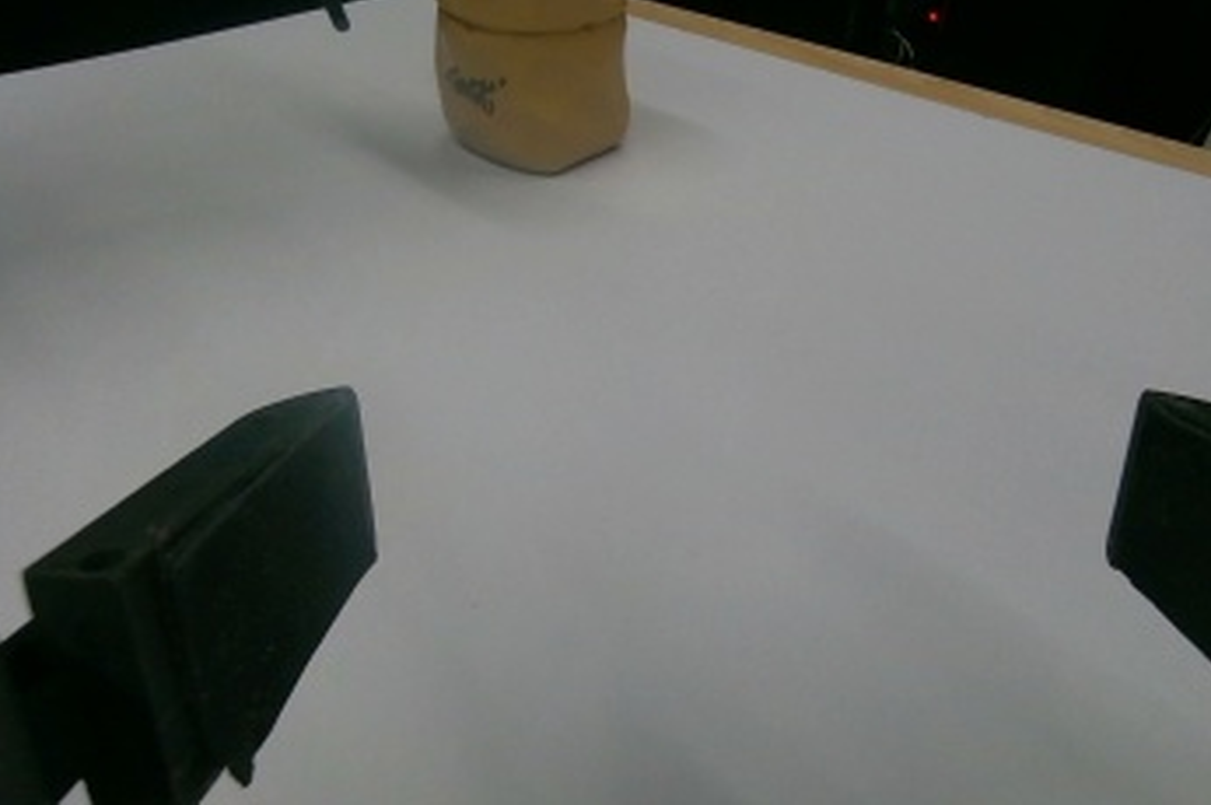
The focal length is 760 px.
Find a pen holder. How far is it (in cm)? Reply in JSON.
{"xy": [530, 29], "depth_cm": 28.1}
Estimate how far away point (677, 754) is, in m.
0.142
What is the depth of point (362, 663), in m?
0.154
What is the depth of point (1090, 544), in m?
0.181
